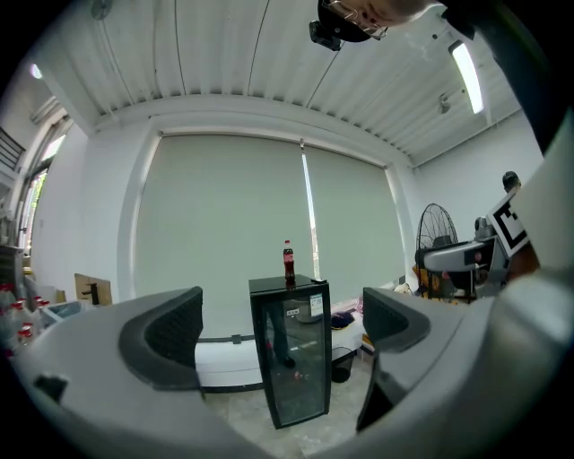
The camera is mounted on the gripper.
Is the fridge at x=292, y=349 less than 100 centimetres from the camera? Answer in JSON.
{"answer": true}

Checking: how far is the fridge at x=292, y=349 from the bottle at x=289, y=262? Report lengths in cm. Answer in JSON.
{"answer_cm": 44.4}

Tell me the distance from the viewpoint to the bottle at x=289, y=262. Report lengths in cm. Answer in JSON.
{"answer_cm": 74.2}

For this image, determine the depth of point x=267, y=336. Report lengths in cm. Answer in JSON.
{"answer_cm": 48.5}

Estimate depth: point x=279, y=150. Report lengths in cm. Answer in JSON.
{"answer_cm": 140.3}

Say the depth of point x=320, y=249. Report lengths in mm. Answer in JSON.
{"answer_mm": 1321}

